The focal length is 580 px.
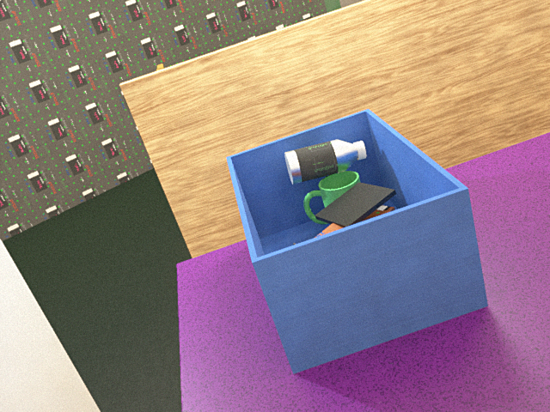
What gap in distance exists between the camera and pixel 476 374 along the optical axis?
0.640m

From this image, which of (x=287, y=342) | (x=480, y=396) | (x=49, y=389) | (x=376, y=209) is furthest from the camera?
(x=49, y=389)

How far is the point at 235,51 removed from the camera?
48.59 inches

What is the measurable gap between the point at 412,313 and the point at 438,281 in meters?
0.052

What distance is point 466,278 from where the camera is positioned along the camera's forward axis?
709 mm

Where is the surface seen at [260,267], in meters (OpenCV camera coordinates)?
(-0.016, 0.070, 0.659)

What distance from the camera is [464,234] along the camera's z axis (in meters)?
0.684

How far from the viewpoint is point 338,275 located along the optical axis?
67.9 centimetres

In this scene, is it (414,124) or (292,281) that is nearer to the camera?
(292,281)

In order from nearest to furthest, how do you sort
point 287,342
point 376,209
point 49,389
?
point 287,342
point 376,209
point 49,389

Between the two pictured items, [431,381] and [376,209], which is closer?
[431,381]

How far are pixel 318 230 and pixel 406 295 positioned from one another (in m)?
0.338

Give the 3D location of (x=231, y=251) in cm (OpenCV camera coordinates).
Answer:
(-7.9, 8.4, 105.7)

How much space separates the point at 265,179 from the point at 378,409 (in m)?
0.486

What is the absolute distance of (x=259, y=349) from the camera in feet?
2.583

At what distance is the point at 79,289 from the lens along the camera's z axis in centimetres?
256.5

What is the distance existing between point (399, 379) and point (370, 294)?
0.102m

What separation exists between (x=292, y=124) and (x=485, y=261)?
0.625 metres

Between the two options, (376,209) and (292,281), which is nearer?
(292,281)

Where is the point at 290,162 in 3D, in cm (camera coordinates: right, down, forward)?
(2.6, -7.1, 94.6)

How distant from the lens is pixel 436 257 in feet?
2.265

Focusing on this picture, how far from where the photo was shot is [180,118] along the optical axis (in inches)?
50.00

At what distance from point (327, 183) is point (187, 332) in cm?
33.8
